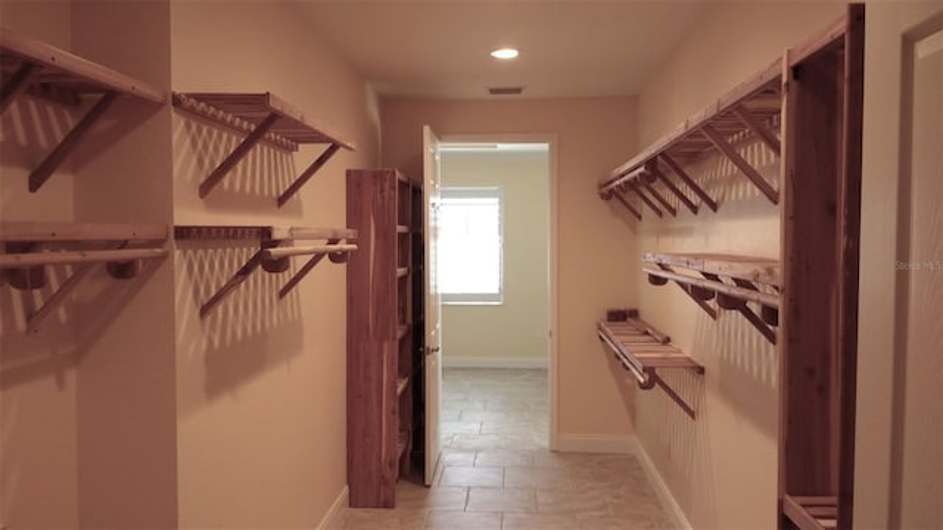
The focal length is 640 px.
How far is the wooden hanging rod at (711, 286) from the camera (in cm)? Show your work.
Edge pixels: (642, 268), (780, 303)
True size ≈ 37.9 cm
Apparent size = √((780 - 642)² + (303 - 268)²) = 142 px
Depth = focal length × true size / apparent size = 640 × 37.9 / 142 = 170.8 cm
